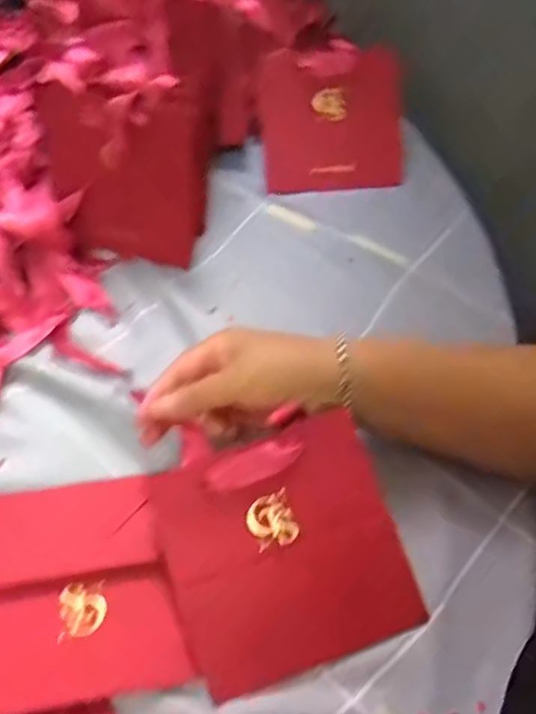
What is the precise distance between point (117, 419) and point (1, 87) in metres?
0.440

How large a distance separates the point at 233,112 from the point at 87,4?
159 millimetres

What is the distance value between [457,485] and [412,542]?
5.1 centimetres

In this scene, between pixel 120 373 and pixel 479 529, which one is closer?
pixel 479 529

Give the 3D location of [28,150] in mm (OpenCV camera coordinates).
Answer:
(-241, -207, 572)

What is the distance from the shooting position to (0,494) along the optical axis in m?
0.413

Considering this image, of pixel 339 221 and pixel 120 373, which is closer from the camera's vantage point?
pixel 120 373

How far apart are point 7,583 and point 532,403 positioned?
1.176 ft

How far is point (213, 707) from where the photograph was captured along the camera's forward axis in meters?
0.334

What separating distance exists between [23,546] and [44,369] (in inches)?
5.67

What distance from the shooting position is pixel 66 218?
1.704 feet

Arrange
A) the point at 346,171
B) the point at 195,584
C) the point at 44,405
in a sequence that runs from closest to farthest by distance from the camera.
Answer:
the point at 195,584 → the point at 44,405 → the point at 346,171

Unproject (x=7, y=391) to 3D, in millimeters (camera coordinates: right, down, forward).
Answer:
(-213, 28, 467)

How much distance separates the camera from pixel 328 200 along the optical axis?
1.818 feet

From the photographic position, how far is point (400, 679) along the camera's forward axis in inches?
13.10

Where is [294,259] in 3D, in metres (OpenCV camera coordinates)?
(0.026, -0.094, 0.548)

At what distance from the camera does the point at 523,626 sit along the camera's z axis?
0.346 m

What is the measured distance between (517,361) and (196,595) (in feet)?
0.825

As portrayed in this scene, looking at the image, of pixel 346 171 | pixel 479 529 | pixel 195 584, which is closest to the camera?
pixel 195 584

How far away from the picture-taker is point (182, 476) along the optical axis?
0.362 m

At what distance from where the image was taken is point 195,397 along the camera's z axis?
375mm

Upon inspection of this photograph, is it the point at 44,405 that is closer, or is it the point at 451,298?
the point at 44,405

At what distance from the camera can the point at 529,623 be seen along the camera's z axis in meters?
0.345
